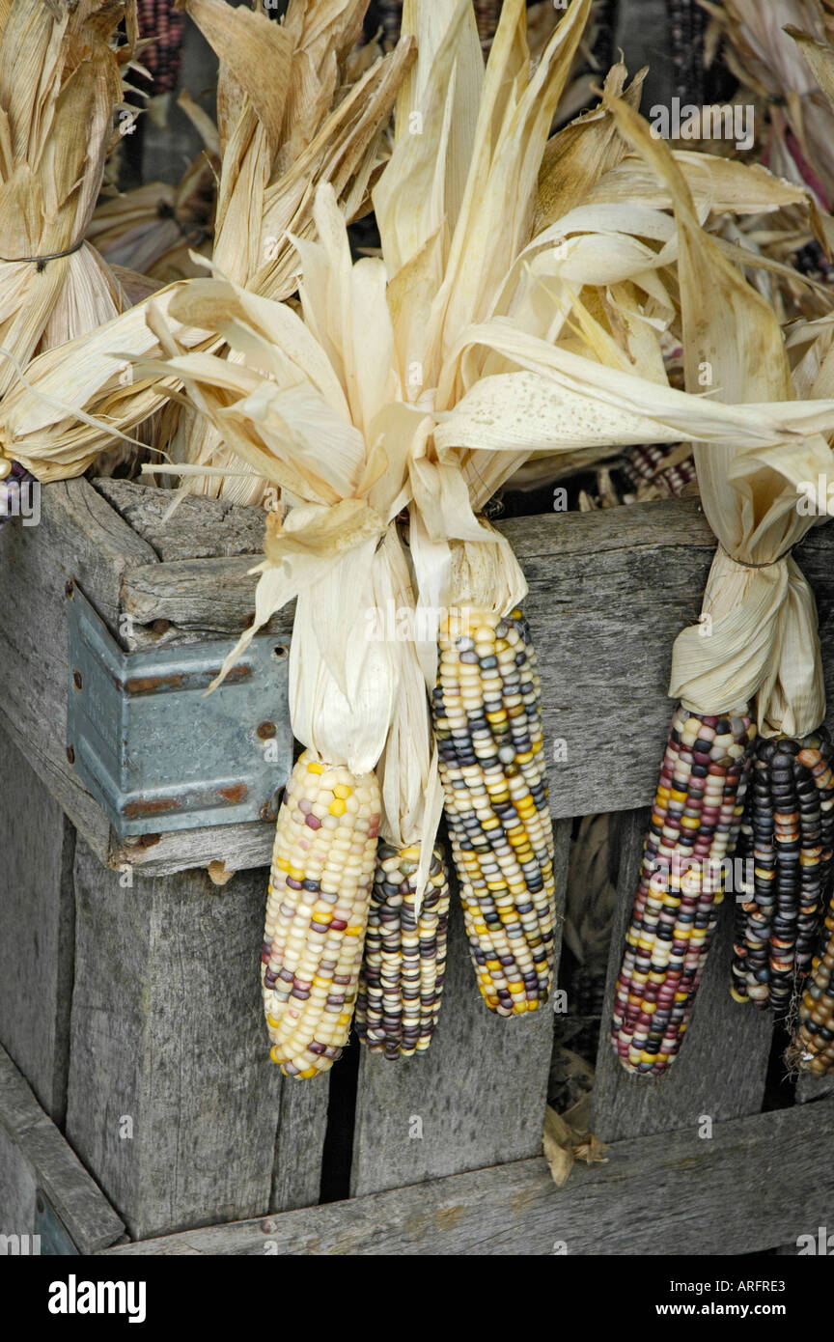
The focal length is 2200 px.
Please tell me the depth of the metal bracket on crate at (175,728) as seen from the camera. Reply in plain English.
The range from the camera to the metal bracket on crate at (175,728) is 90.4 centimetres.
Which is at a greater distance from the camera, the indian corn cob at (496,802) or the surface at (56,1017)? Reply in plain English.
Between the indian corn cob at (496,802) and the surface at (56,1017), the object deeper in the scene is the surface at (56,1017).
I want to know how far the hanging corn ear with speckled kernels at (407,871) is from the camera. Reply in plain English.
Seen from the camera, the hanging corn ear with speckled kernels at (407,871) lies at a depth of 93.6 centimetres.
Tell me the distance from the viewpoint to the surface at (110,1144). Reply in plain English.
The surface at (110,1144) appears at a camera distance of 102.8 centimetres.
